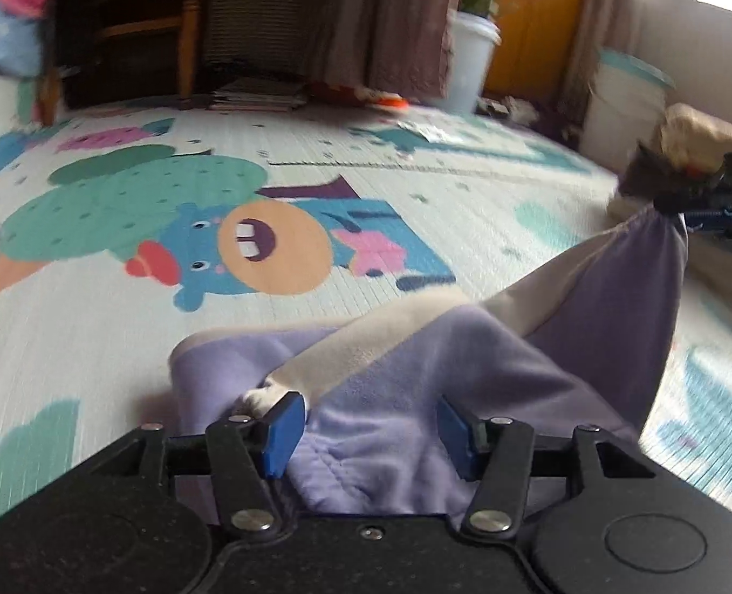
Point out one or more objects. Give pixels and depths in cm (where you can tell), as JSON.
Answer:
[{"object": "cartoon-printed play mat", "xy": [154, 307], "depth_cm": 28.3}, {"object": "white bucket", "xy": [470, 59], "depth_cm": 114.6}, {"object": "lilac fleece garment", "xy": [424, 371]}]

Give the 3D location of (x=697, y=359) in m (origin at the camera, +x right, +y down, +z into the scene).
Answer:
(0.407, 0.071, 0.364)

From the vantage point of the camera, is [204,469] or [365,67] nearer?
[204,469]

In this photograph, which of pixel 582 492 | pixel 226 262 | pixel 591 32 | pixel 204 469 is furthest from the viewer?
pixel 591 32

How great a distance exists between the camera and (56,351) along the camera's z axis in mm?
226

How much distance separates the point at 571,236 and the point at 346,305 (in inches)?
17.02

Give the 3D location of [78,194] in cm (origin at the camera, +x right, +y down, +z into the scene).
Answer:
(-37.5, -13.8, 41.5)

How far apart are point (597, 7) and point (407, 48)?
4.681 feet

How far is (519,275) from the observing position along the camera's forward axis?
0.427m

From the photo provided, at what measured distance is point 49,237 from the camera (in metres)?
0.332

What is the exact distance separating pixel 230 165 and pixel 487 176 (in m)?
0.477

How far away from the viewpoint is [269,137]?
0.687m

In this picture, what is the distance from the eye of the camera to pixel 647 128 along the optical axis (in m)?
1.140

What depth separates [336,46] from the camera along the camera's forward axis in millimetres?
832

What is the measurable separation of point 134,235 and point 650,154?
0.748 m

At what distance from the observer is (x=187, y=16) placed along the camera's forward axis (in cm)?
69.8

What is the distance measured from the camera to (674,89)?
1170 mm
